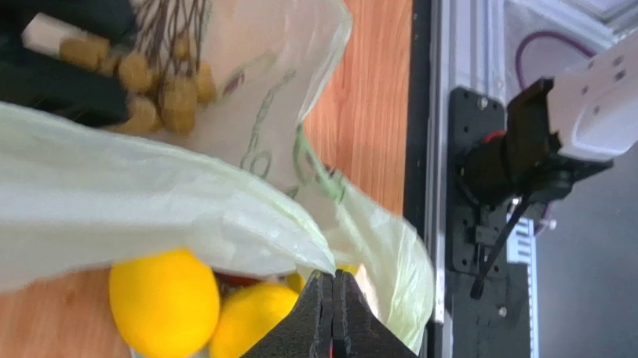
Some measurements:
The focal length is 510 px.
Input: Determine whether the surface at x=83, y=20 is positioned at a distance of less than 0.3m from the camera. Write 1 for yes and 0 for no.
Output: 1
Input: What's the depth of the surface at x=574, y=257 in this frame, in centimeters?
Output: About 55.4cm from the camera.
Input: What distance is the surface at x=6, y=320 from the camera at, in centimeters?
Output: Around 32.0cm.
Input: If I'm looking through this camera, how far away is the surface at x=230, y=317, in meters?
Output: Around 0.326m.
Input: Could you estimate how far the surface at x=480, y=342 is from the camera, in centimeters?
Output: That's 46.6cm.
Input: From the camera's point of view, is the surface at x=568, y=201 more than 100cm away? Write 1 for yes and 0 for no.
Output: 0
